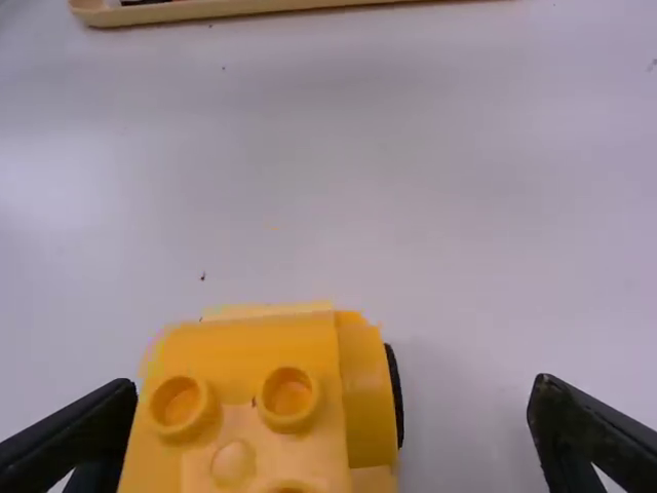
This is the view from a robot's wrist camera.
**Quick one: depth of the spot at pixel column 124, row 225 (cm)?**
17.4 centimeters

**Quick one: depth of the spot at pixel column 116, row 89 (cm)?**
25.8 centimeters

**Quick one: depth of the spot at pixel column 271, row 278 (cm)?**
15.0 centimeters

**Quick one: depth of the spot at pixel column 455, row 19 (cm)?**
29.5 centimeters

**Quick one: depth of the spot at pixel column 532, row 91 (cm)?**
22.3 centimeters

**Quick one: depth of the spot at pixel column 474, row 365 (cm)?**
12.4 centimeters

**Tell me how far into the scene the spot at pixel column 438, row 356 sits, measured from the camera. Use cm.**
12.6 centimeters

